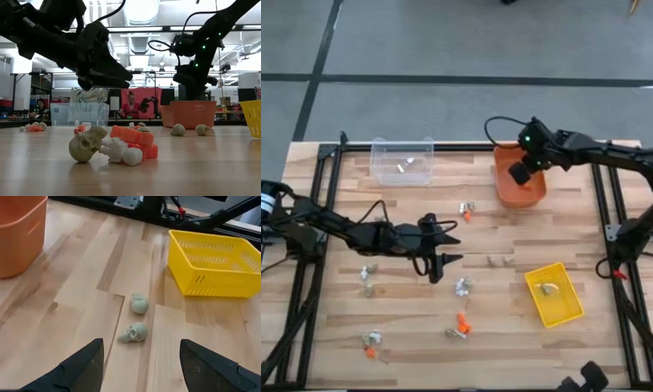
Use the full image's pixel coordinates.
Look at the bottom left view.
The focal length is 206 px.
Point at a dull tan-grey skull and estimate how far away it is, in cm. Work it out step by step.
Location: (132, 333)
Edges: (121, 333), (147, 331)
Size in pixels = √((147 - 121)² + (333 - 331)²) = 26 px
Real size ≈ 3.0 cm
Distance = focal length × real size / size in pixels = 206 × 3.0 / 26 = 23.8 cm
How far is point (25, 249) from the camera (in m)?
0.263
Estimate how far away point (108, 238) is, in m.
0.399
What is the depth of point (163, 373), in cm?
21.6
